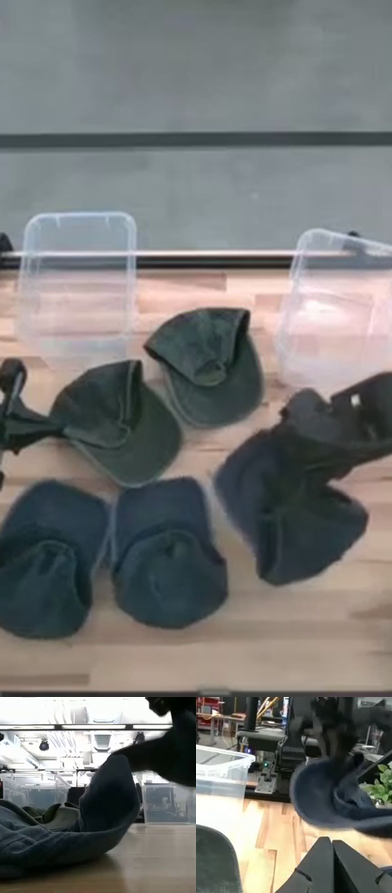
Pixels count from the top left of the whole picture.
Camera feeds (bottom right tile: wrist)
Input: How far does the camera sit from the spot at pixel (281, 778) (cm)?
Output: 75.6 cm.
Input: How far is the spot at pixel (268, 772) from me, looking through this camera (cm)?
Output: 82.1 cm.
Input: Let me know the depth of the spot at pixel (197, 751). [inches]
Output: 23.7 in.
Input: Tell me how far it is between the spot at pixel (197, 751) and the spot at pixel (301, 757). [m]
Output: 0.257 m.
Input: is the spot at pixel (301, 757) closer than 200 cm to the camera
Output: Yes.
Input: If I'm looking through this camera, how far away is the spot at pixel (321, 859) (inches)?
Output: 3.3 in.
